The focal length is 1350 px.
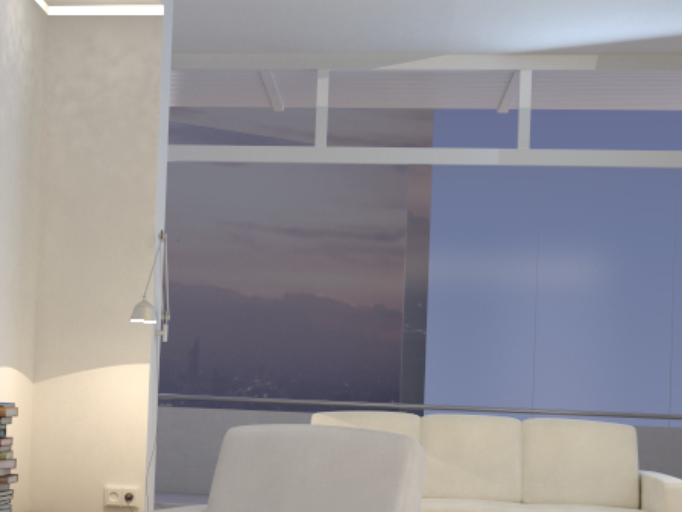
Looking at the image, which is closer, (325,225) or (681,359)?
(681,359)

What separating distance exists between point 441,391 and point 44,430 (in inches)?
141

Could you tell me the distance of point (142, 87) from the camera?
26.5 feet

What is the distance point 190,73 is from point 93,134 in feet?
9.96

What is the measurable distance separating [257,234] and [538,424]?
8.65 metres

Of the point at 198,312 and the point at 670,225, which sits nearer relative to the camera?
the point at 670,225

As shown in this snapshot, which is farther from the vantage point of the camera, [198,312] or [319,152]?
[198,312]

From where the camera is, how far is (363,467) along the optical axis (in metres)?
3.99

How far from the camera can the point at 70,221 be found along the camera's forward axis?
26.3ft

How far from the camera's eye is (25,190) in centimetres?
768

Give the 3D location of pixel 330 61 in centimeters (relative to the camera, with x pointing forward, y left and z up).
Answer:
(1069, 9, 151)

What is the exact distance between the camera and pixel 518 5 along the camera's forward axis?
932 centimetres

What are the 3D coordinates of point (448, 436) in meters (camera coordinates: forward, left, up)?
(7.89, -0.62, -1.05)

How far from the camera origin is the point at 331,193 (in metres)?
17.0

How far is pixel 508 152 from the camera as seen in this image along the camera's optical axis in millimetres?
10585

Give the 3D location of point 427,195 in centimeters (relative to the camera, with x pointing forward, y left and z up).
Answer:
(1059, -65, 46)

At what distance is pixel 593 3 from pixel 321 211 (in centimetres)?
788

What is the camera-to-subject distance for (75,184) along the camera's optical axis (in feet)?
26.4

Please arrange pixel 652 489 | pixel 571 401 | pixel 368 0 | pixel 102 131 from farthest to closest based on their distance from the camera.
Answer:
pixel 571 401
pixel 368 0
pixel 102 131
pixel 652 489

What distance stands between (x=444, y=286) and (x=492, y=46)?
1.83 metres

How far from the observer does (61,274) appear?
799 cm

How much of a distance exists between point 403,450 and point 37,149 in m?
4.58

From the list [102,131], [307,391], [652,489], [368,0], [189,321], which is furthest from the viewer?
[307,391]
